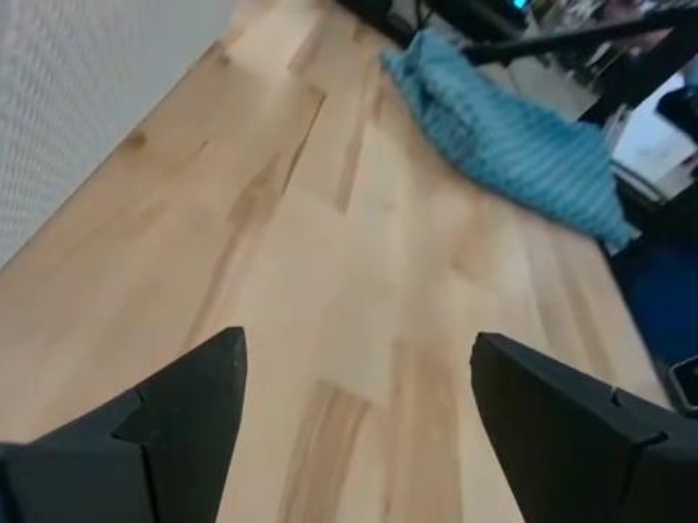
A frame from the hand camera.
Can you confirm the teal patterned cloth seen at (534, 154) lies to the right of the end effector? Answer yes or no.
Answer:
Yes
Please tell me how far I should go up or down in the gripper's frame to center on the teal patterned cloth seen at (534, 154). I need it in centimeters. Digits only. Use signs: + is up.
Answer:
0.3
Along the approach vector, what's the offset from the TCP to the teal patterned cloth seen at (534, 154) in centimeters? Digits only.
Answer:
36.3
